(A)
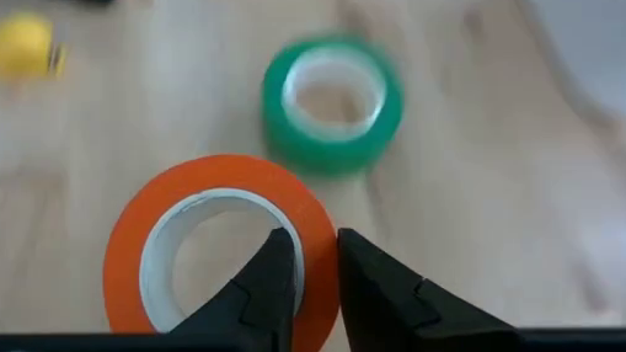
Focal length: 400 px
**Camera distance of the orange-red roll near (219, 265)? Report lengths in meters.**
0.164 m

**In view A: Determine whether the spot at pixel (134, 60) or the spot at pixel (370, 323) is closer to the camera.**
the spot at pixel (370, 323)

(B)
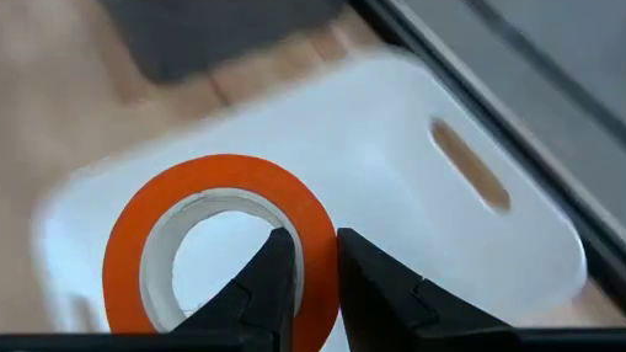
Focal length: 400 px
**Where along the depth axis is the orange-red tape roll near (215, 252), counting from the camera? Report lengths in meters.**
0.236 m

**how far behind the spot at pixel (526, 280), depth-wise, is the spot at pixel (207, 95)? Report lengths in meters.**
0.110 m

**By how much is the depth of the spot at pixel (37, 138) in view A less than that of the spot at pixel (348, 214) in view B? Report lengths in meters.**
0.078 m

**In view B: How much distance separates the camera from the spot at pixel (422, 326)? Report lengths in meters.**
0.060 m

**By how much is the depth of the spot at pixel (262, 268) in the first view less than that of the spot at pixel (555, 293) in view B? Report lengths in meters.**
0.092 m

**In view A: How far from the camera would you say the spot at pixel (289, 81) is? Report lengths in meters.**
0.175 m

